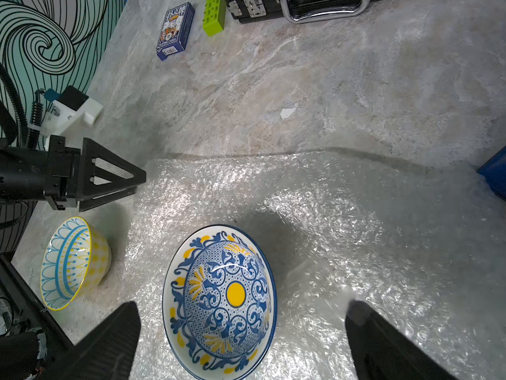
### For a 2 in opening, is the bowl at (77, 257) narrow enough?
no

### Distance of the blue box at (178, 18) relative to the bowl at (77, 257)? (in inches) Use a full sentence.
The distance separating the bowl at (77, 257) and the blue box at (178, 18) is roughly 17.6 in.

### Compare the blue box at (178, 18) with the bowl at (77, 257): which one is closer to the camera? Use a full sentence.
Of the blue box at (178, 18) and the bowl at (77, 257), the shallower in depth is the bowl.

